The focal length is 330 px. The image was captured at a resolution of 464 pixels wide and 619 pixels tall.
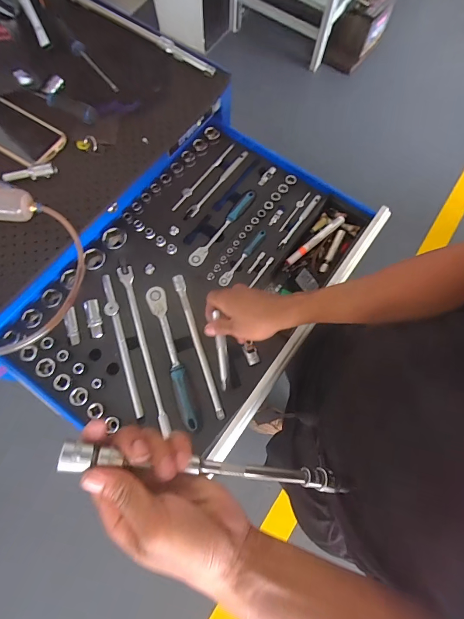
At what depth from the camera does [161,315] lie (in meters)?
0.559

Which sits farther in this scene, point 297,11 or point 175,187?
point 297,11

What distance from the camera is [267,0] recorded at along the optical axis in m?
1.734

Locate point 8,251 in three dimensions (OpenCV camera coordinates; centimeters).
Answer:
(-33.9, -8.8, 50.6)

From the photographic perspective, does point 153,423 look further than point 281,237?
No

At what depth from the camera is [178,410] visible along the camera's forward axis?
0.513 m

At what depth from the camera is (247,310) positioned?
0.450m

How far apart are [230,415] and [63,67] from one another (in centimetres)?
69.0

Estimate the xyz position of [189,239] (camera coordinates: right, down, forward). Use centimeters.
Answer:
(-7.7, -12.8, 60.8)

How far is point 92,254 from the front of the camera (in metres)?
0.594

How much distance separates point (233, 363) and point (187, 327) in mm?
99

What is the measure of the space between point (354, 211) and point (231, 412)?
0.432m

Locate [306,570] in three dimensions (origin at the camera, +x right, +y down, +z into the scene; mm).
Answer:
(61, 212, 272)

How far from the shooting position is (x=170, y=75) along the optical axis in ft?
2.140

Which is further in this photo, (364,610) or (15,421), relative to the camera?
(15,421)

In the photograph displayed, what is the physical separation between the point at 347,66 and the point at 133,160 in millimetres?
2182

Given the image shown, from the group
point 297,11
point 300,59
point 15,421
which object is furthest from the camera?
point 300,59

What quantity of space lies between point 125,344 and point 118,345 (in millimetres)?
11

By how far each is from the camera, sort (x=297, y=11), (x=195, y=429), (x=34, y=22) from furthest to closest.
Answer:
1. (x=297, y=11)
2. (x=34, y=22)
3. (x=195, y=429)

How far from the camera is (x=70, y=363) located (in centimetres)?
52.8

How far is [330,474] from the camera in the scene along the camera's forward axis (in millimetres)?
347

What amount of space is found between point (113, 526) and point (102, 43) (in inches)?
32.53

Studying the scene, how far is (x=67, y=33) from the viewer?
62.1cm
